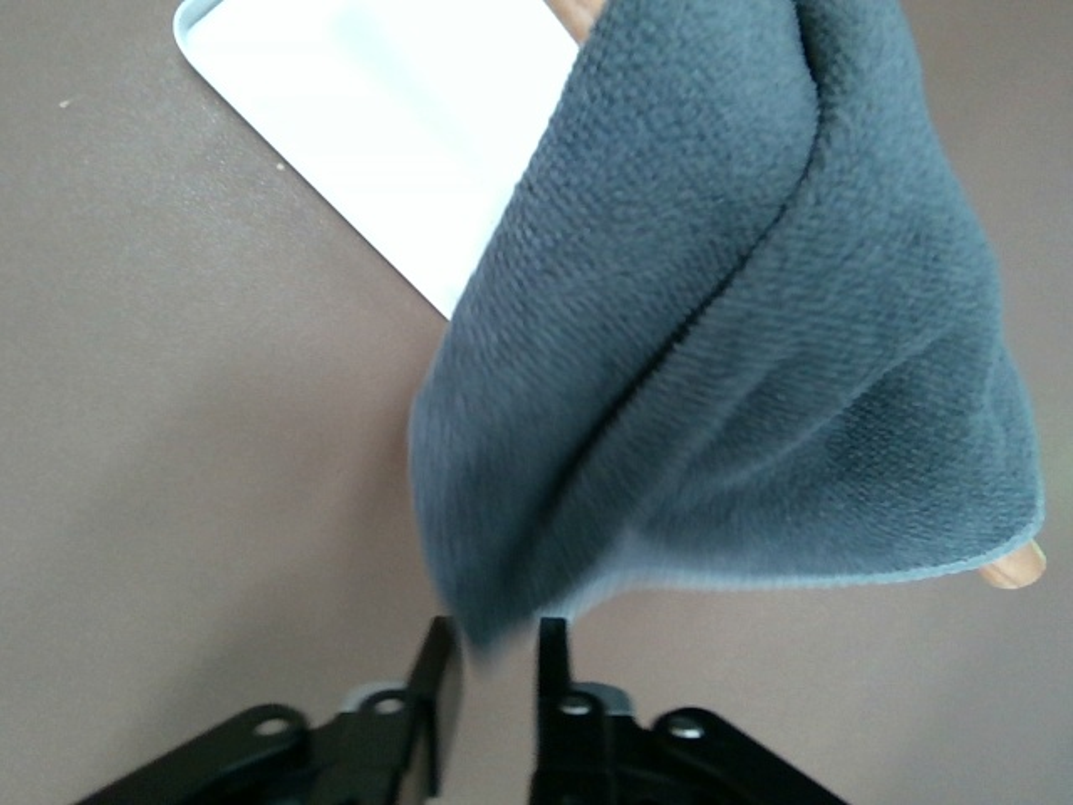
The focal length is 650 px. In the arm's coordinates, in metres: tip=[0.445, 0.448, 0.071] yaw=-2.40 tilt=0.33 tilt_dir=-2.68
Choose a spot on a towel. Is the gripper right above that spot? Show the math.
Towel: pixel (725, 369)
Going straight down, the gripper lands at: (500, 655)
Gap right in the image ≈ 0.035 m
Gap up in the image ≈ 0.075 m
Image right, in the arm's axes = (cos(yaw), sin(yaw)) = (cos(-2.40), sin(-2.40)) = (-0.737, -0.675)
Image up, in the arm's axes = (-sin(yaw), cos(yaw)) = (0.675, -0.737)
Move = gap right × image right + gap up × image up = 0.035 × (-0.737, -0.675) + 0.075 × (0.675, -0.737) = (0.025, -0.079) m
New position = tip + move = (0.445, 0.448) + (0.025, -0.079) = (0.470, 0.369) m
Distance to move = √(0.025² + (-0.079)²) = 0.083 m
Lined up (within 0.02 m)? 0.083 ≥ 0.02, so no
